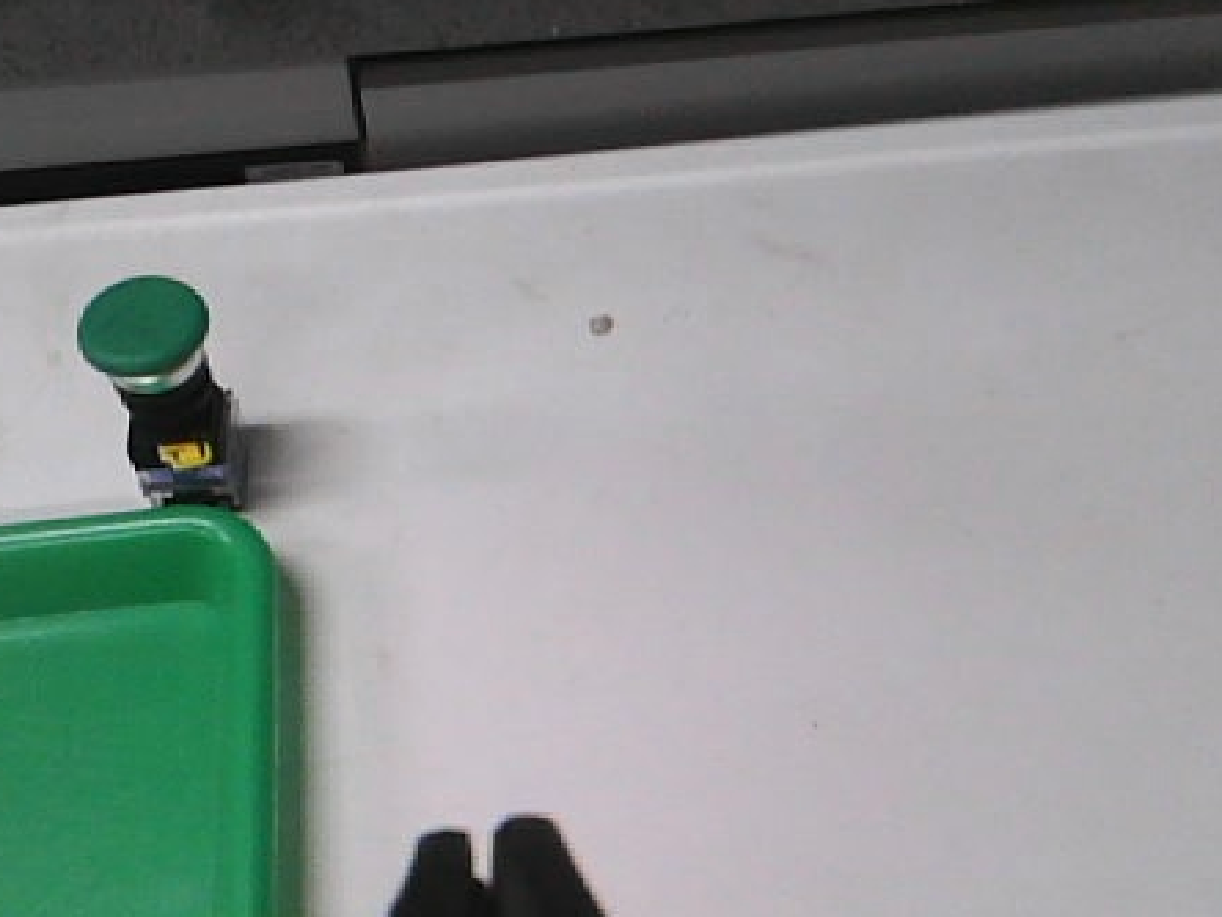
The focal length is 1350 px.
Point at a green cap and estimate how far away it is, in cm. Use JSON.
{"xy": [141, 329], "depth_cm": 38.5}
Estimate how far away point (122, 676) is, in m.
0.41
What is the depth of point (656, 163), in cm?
52.4
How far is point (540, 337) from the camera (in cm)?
47.8
